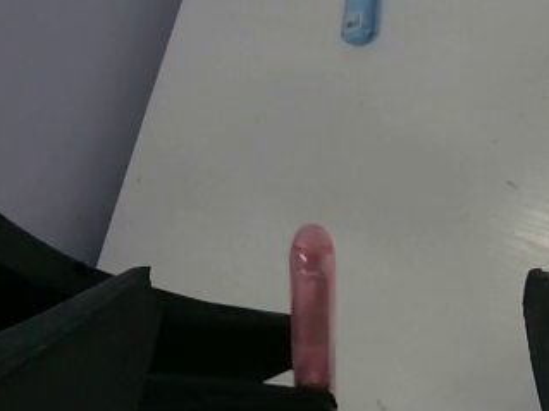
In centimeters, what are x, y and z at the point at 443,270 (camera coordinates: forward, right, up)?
(40.4, 10.3, -4.0)

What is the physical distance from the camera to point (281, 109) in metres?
0.55

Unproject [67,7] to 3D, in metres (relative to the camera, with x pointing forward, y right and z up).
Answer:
(0.691, -0.201, 0.194)

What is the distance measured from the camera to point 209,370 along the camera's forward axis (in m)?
0.23

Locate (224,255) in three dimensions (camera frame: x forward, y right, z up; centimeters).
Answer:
(56.3, -4.0, -4.1)

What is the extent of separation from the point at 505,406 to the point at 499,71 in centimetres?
20.0

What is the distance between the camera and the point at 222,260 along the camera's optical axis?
564mm

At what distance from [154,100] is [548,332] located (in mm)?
616

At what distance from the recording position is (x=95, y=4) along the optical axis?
70.5cm

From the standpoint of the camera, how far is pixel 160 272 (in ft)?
2.05

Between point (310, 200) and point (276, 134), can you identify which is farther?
point (276, 134)

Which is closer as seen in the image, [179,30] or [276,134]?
[276,134]

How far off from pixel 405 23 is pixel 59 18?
1.228 ft

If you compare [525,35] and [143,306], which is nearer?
[143,306]

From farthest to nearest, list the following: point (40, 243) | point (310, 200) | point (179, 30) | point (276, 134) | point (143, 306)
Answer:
point (179, 30)
point (276, 134)
point (310, 200)
point (40, 243)
point (143, 306)

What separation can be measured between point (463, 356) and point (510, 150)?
124 millimetres

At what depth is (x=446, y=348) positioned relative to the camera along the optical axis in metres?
0.39

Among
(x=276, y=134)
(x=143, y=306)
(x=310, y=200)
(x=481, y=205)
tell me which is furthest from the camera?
(x=276, y=134)

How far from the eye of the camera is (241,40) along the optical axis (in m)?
0.61

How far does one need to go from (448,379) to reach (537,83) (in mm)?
182

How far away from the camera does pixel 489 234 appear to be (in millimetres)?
385

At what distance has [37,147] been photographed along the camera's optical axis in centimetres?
70.1

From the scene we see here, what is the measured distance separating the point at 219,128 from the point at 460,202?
10.44 inches
